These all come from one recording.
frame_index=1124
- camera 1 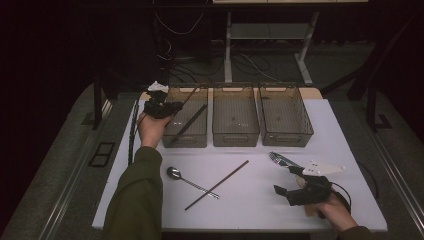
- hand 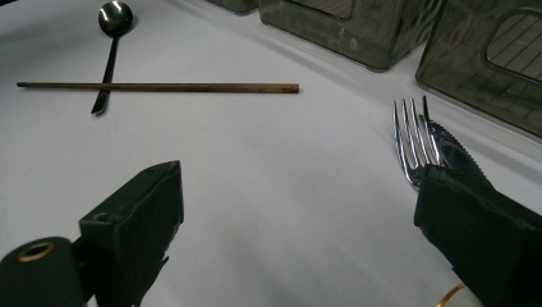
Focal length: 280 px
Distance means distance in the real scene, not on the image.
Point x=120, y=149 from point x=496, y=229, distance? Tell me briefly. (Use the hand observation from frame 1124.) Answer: Close to 20.3 centimetres.
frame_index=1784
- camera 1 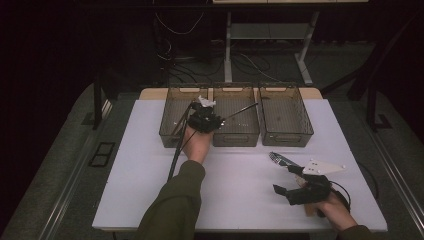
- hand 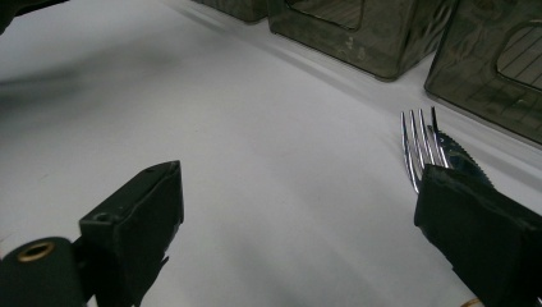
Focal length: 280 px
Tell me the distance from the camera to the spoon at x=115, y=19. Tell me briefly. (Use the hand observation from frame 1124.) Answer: The spoon at x=115, y=19 sits about 30.2 centimetres away.
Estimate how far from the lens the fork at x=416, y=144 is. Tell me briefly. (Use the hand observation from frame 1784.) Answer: Somewhere near 17.0 centimetres.
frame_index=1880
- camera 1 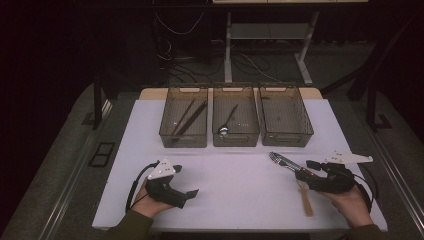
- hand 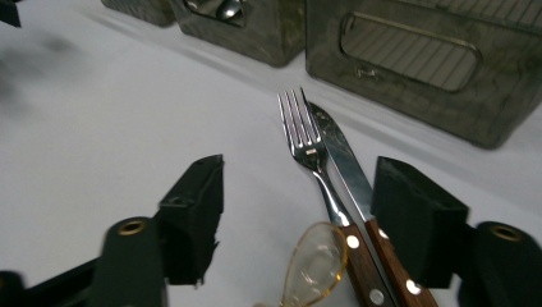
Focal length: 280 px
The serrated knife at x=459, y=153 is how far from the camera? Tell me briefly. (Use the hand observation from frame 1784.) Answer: Maybe 16.1 centimetres.
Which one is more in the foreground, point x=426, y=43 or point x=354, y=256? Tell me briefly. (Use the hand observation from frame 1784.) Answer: Looks like point x=354, y=256.
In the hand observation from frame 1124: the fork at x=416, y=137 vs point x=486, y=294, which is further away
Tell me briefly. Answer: My answer is the fork at x=416, y=137.
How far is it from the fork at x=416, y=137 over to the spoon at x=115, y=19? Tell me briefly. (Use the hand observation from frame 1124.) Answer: Looks like 32.1 centimetres.
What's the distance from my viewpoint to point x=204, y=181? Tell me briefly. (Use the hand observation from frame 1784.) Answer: The depth is 17.3 centimetres.
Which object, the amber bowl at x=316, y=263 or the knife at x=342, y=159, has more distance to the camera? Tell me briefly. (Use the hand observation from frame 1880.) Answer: It would be the knife.
